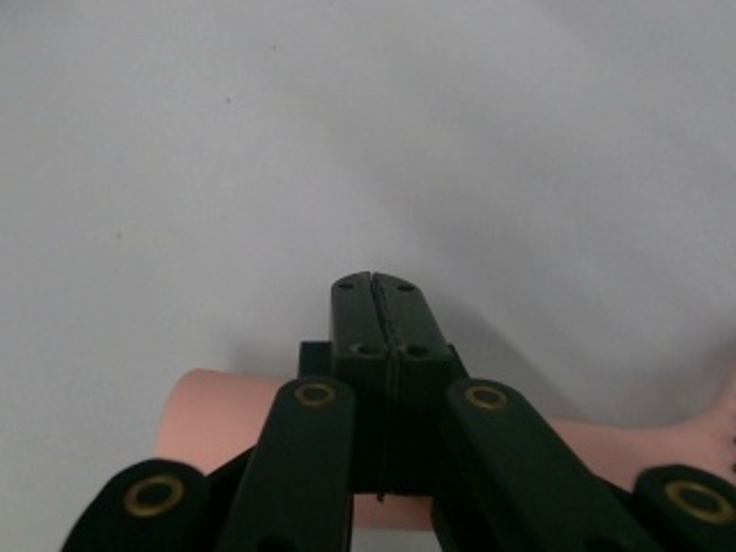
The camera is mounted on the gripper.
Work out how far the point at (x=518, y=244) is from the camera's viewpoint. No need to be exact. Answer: 0.13 m
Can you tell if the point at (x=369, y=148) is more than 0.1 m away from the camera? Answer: yep
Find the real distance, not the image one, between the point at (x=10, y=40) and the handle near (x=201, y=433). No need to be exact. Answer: 0.16 m
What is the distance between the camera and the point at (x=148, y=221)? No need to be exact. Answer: 0.14 m
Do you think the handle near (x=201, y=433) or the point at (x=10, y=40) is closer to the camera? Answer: the handle near (x=201, y=433)
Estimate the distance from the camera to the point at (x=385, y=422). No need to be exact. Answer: 0.07 m
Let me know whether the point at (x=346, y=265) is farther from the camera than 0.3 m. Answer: nope
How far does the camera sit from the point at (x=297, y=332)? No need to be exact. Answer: 0.13 m
